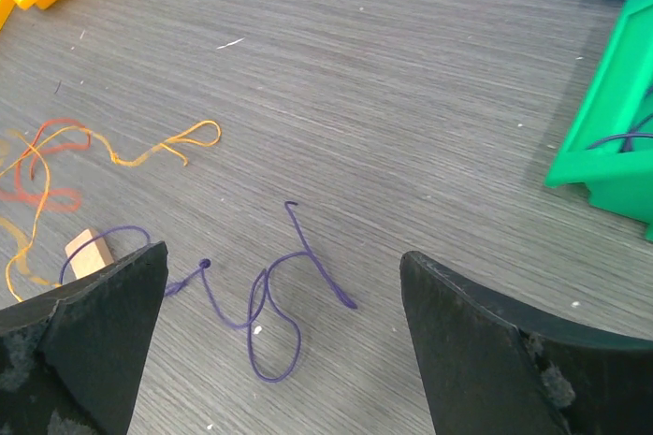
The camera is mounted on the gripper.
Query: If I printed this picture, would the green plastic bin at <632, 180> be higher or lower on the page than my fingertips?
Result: In the picture, the green plastic bin at <632, 180> appears higher than the fingertips.
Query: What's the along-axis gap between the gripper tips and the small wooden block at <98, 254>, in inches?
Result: 3in forward.
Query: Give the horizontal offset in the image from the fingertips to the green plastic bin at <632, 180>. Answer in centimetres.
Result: 15cm to the right, more or less.
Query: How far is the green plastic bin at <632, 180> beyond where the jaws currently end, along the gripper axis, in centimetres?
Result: Close to 4cm.
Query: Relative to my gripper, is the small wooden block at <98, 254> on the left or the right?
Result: Left, I think.
